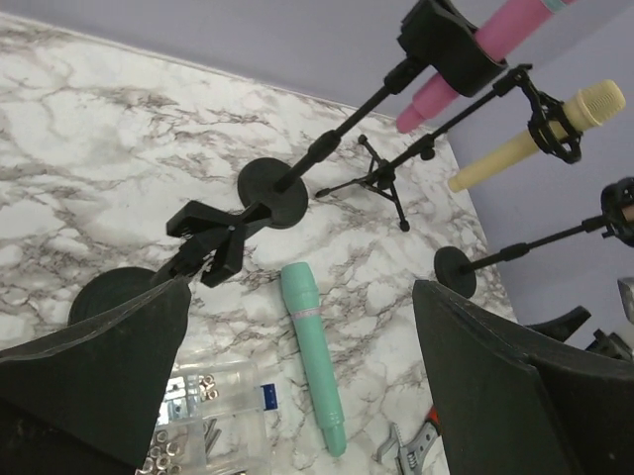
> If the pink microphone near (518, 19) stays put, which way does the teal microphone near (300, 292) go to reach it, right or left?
Right.
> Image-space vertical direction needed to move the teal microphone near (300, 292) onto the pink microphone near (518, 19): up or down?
Up.
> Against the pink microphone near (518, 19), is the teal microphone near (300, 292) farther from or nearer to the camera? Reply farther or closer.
Farther.
